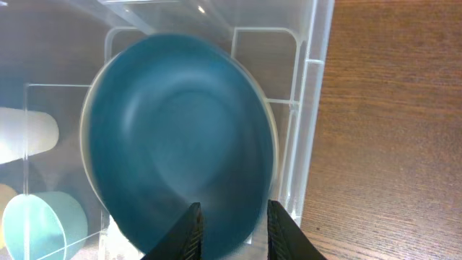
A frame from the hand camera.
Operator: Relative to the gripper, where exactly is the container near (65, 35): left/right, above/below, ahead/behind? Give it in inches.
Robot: 9.2 inches left, 2.2 inches up and 11.0 inches forward
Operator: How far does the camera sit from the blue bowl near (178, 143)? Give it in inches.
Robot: 10.3 inches
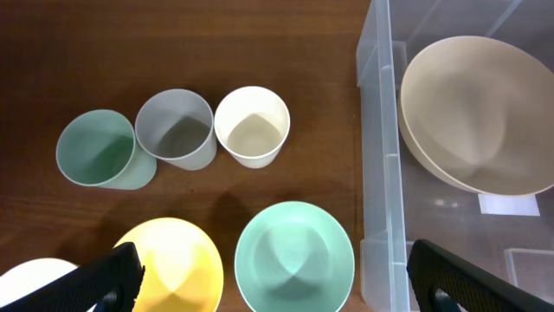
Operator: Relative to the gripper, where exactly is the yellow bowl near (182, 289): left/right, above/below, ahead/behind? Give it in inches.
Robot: 4.2 inches left, 7.7 inches down and 5.6 inches forward
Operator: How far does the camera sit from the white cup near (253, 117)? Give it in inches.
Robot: 13.6 inches
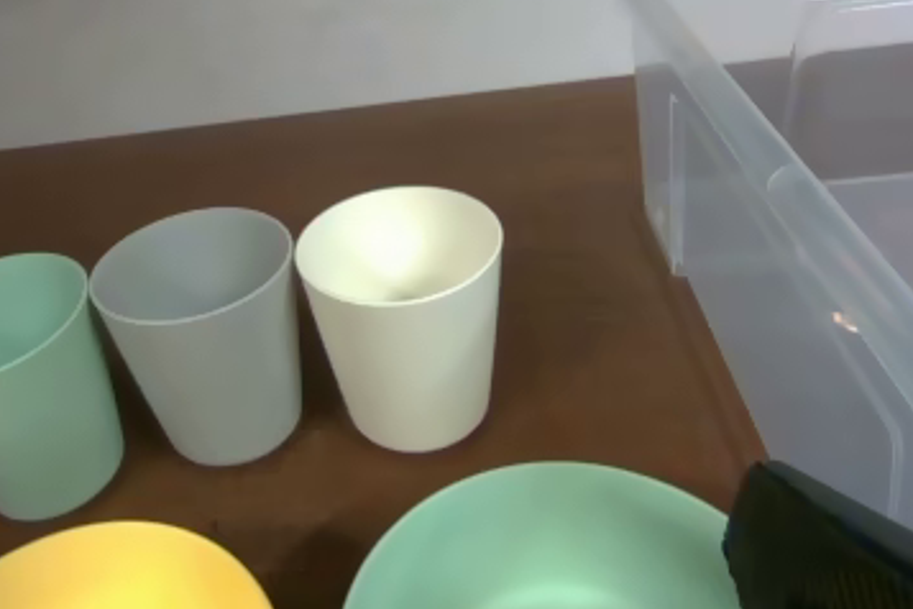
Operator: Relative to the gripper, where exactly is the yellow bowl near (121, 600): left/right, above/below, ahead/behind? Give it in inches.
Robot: 2.7 inches left, 5.9 inches down and 4.3 inches forward
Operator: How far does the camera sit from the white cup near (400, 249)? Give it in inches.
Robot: 13.7 inches
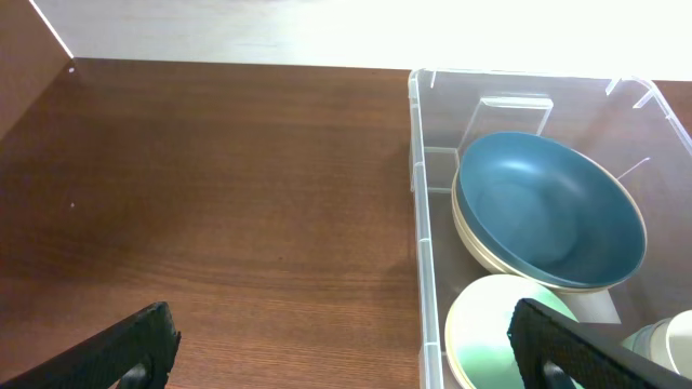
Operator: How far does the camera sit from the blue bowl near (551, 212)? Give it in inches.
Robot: 16.9 inches
